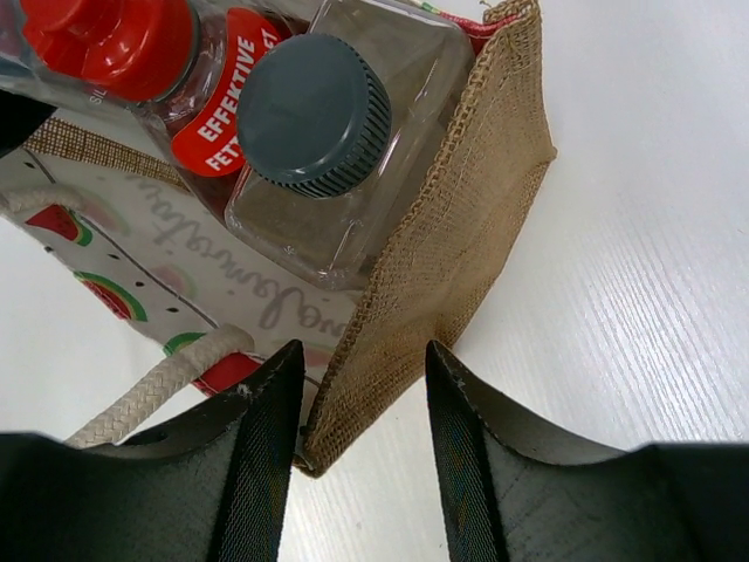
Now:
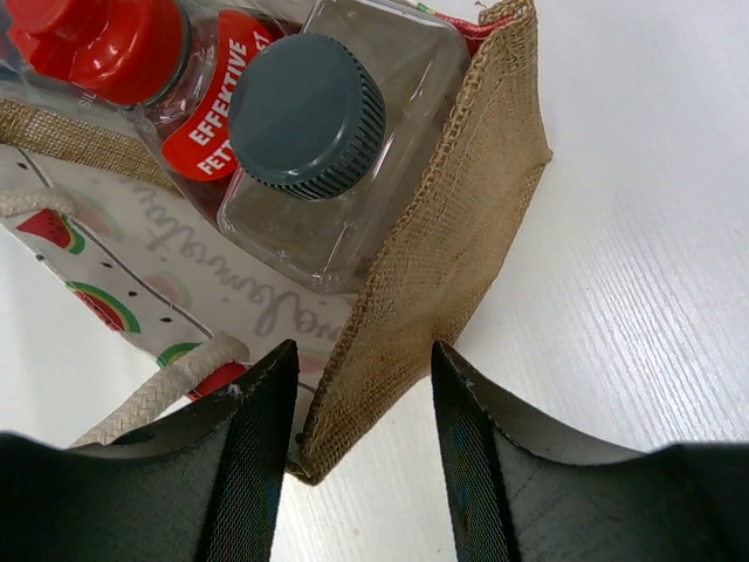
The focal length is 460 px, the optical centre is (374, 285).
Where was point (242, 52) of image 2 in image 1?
[251, 49]
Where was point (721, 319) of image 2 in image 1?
[724, 317]
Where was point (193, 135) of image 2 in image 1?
[202, 131]
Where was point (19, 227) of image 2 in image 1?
[27, 222]
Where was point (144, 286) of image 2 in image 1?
[151, 277]
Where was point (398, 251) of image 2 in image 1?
[403, 247]
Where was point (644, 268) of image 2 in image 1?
[647, 266]
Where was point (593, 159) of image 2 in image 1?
[598, 157]
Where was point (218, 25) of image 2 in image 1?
[227, 23]
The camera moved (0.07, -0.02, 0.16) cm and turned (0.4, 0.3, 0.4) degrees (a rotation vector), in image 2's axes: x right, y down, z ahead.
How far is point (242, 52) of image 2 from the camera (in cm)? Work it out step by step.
In image 1: (251, 49)
Lens distortion: small
With the camera's turn undone = (251, 49) rotated by (-0.4, -0.3, -0.4) degrees = (247, 54)
Parallax in x = 247 - 242 = 5 px, too small to triangulate
Estimated depth ≈ 12.1 cm
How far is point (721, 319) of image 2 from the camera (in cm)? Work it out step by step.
In image 1: (724, 317)
Lens distortion: small
With the camera's turn undone = (724, 317) rotated by (-0.4, -0.3, -0.4) degrees = (721, 318)
Parallax in y = 318 - 319 = -1 px, too small to triangulate
Estimated depth ≈ 22.6 cm
